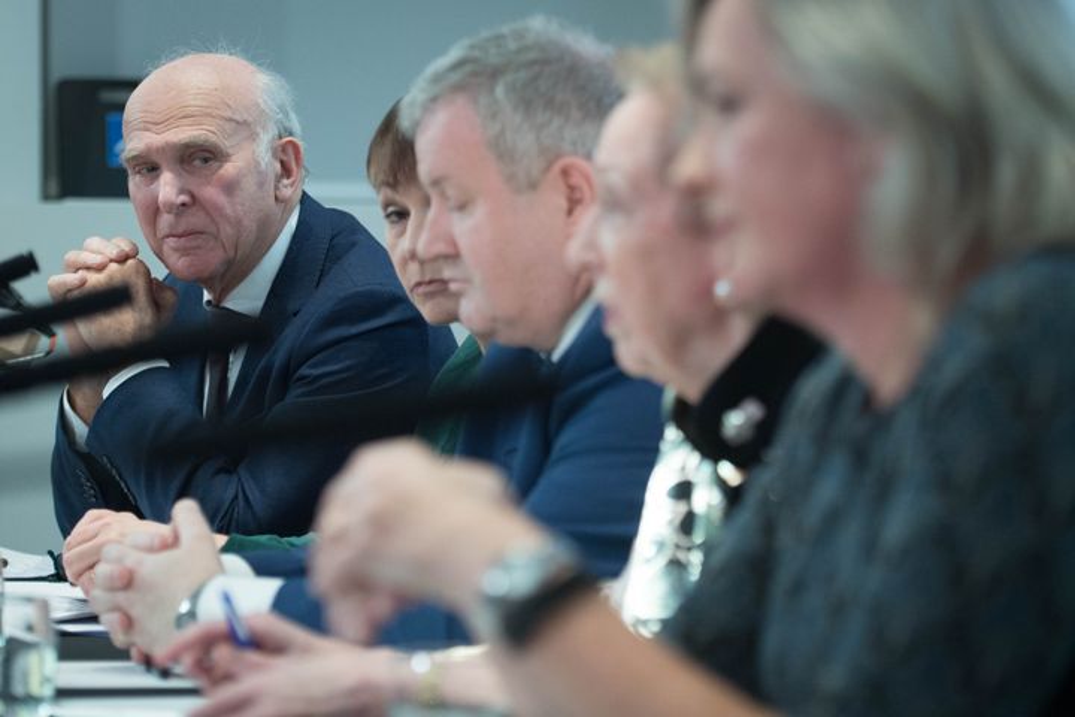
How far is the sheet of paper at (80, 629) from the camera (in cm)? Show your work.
Edges: (54, 627), (105, 629)
Real size ≈ 6.1 cm
Size in the image = √((105 - 54)² + (629 - 627)²) = 51 px
Focal length ≈ 3590 px
Distance from the camera = focal length · real size / size in the image = 3590 · 6.1 / 51 = 429.4 cm
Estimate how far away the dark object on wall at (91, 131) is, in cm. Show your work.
Edges: (96, 78), (96, 198)
Real size ≈ 31.8 cm
Size in the image = 198 - 78 = 120 px
Distance from the camera = focal length · real size / size in the image = 3590 · 31.8 / 120 = 951.4 cm
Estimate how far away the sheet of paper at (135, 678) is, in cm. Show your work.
Edges: (55, 679), (192, 679)
Real size ≈ 13.4 cm
Size in the image = 192 - 55 = 137 px
Distance from the camera = focal length · real size / size in the image = 3590 · 13.4 / 137 = 351.1 cm
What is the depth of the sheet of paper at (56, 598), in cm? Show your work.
Edges: (6, 597), (85, 597)
Real size ≈ 10.5 cm
Size in the image = 85 - 6 = 79 px
Distance from the camera = focal length · real size / size in the image = 3590 · 10.5 / 79 = 477.2 cm
